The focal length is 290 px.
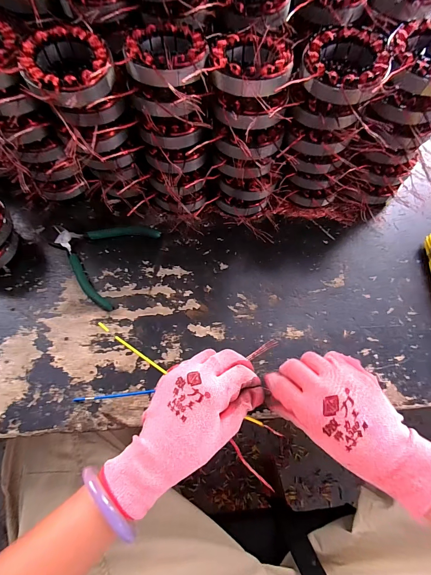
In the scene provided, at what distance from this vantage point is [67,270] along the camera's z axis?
1.281ft

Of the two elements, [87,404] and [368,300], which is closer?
[87,404]

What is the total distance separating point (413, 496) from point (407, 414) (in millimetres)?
796

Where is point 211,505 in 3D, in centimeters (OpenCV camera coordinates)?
(-1.1, 55.9, 74.4)

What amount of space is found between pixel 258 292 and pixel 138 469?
243 mm

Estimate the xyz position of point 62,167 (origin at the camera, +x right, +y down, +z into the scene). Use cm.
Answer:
(-20.8, -16.3, 39.4)

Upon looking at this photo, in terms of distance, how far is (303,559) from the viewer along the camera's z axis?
1.223 ft

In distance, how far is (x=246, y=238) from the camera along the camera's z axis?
42.8cm

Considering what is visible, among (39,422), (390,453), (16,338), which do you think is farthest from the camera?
(16,338)

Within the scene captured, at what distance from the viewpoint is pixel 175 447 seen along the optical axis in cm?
23.6

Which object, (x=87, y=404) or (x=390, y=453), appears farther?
(x=87, y=404)

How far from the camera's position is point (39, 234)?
415mm

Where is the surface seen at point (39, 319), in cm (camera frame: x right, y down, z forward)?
(-21.9, 3.9, 36.1)

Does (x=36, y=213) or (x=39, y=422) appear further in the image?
(x=36, y=213)

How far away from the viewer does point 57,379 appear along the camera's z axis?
329 millimetres

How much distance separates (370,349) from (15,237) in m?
0.483

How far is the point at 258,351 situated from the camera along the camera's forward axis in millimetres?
318

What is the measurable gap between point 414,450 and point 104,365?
0.310m

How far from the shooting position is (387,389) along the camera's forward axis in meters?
0.342

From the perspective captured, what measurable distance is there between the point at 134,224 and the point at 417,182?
459 mm

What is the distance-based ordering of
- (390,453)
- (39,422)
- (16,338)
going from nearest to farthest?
1. (390,453)
2. (39,422)
3. (16,338)

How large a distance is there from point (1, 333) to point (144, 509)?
0.264m

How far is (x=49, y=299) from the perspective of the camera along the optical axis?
0.373m
